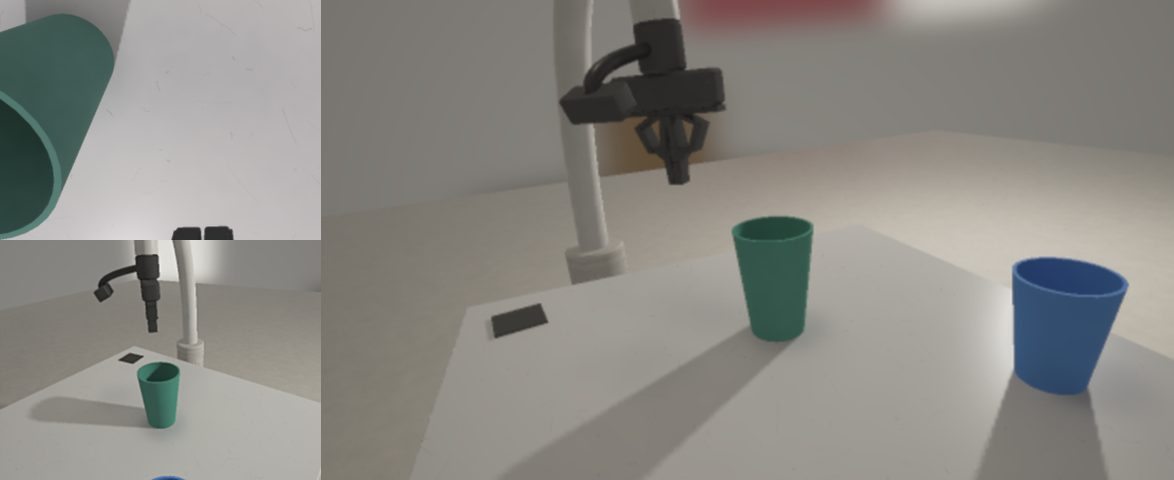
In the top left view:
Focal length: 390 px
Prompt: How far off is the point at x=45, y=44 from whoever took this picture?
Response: From the lens, the point at x=45, y=44 is about 7.6 inches away.

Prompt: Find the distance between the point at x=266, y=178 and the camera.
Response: The point at x=266, y=178 is at a depth of 11.3 inches.

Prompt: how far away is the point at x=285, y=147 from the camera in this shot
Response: The range from the camera to the point at x=285, y=147 is 10.7 inches.

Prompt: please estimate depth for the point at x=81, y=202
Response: In this image, the depth of the point at x=81, y=202 is roughly 13.0 inches.

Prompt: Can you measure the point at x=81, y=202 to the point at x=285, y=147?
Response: In the real scene, the point at x=81, y=202 and the point at x=285, y=147 are separated by 6.6 inches, point to point.

